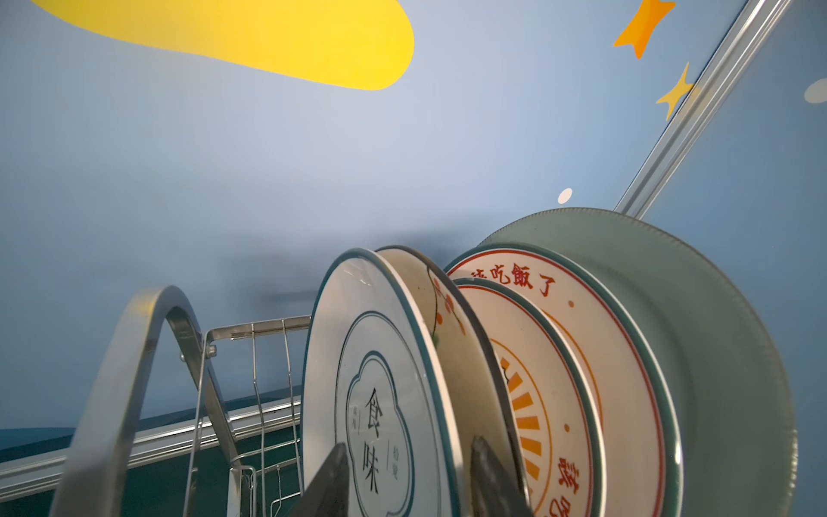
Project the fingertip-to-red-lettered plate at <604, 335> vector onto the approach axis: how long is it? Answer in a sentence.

The forward distance from the fingertips along the tool axis to the red-lettered plate at <604, 335> is 57mm.

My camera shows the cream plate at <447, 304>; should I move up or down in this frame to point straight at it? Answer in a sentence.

For the jaws to point directly at the cream plate at <447, 304>, the camera frame direction is up.

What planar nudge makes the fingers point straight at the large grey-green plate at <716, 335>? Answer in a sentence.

The end effector points straight at the large grey-green plate at <716, 335> after shifting 133mm right and 15mm up.

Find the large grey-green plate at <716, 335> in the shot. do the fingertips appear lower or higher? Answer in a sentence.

In the shot, the fingertips appear lower than the large grey-green plate at <716, 335>.

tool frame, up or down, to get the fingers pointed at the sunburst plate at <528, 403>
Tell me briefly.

It's down.

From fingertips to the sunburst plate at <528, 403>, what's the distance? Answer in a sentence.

The Euclidean distance from the gripper fingertips to the sunburst plate at <528, 403> is 106mm.

